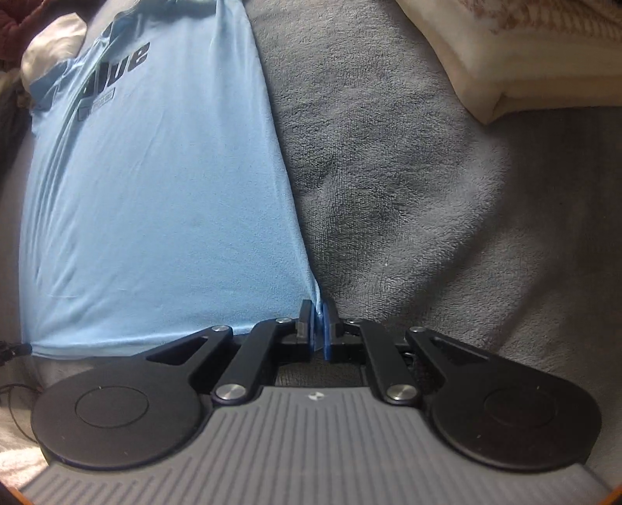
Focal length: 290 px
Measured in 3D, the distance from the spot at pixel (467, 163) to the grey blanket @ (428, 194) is 3.7 cm.
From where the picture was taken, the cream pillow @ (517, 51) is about 10.3 cm away.
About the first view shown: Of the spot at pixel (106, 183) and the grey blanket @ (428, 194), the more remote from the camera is the spot at pixel (106, 183).
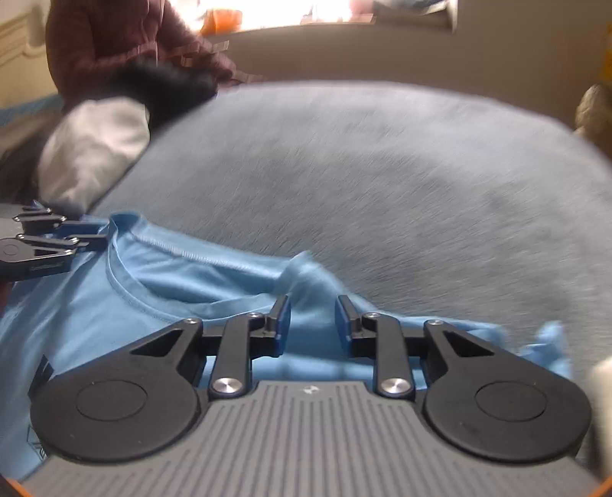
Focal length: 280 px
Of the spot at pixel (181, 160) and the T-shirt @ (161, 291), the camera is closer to the T-shirt @ (161, 291).
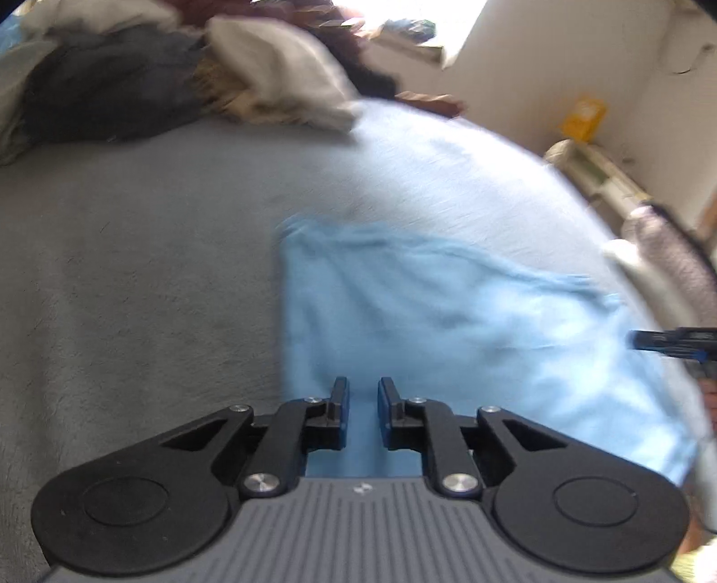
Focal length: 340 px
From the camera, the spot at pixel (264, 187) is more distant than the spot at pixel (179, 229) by 6.7 cm.
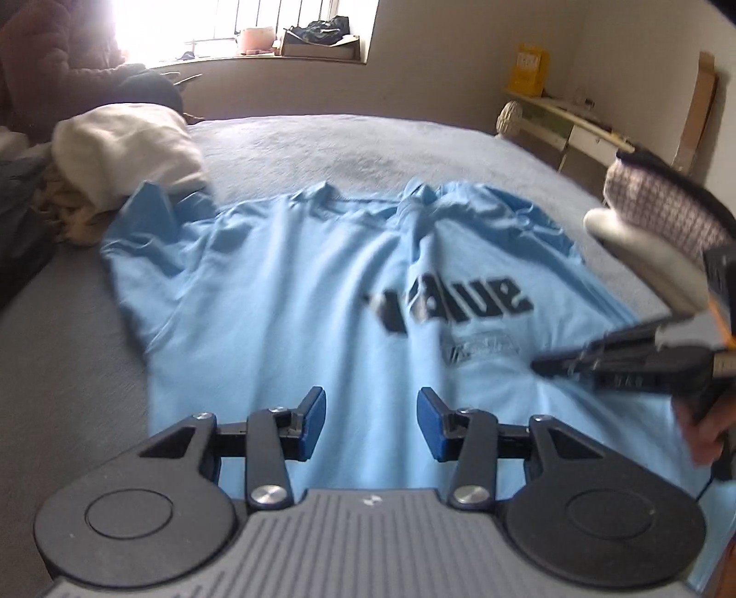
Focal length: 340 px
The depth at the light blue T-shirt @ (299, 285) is 25.7 cm.
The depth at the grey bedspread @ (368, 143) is 59.8 cm.
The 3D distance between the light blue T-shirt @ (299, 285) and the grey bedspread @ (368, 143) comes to 45.6 cm.
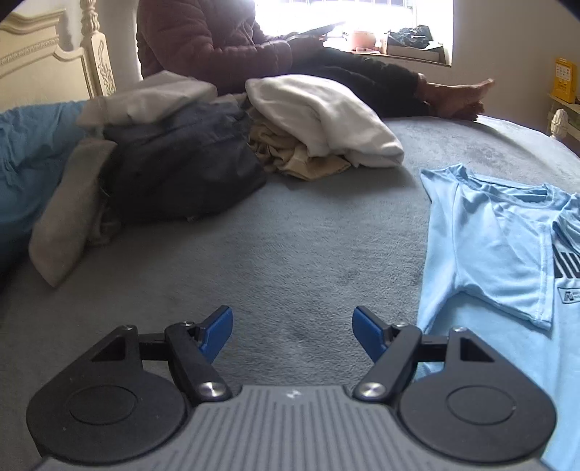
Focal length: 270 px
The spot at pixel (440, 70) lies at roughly 114.7 cm from the camera.
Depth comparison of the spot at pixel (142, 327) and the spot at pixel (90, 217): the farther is the spot at pixel (90, 217).
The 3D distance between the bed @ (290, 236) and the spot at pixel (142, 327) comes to 17.1 cm.
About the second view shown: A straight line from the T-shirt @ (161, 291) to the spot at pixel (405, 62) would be 128.4 cm long.
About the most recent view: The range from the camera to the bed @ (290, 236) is 27.7 cm.
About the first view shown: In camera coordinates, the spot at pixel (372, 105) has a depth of 18.8 cm.
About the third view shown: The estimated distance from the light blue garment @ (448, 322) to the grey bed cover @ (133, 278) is 20.1 cm.
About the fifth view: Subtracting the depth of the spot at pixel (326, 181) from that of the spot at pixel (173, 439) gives -31.7 cm.
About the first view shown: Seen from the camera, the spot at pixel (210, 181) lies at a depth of 20.7 cm.
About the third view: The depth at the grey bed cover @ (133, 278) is 16.0 cm.
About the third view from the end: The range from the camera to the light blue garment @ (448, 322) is 21.9 cm.
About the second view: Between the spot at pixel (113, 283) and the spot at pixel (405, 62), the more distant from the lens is the spot at pixel (405, 62).
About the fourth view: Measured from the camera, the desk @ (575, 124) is 112.2 cm away.
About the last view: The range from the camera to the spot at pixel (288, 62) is 52.0 cm.
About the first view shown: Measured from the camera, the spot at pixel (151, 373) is 5.9 cm away.
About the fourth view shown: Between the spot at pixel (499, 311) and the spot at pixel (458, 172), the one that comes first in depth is the spot at pixel (499, 311).
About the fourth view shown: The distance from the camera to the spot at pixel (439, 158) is 59.5 cm.
